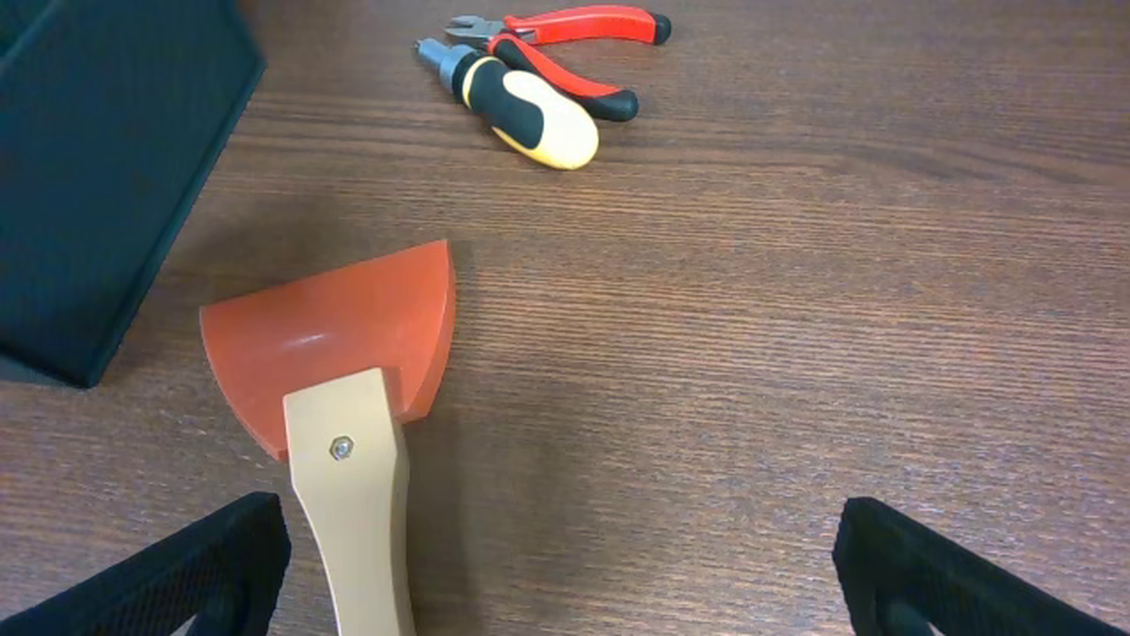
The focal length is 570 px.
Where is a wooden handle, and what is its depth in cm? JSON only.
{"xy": [343, 431], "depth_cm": 18.2}
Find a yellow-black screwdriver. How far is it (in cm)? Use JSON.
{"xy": [535, 117], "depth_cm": 22.9}
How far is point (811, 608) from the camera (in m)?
0.169
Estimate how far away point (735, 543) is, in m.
0.179
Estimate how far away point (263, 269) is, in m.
0.234
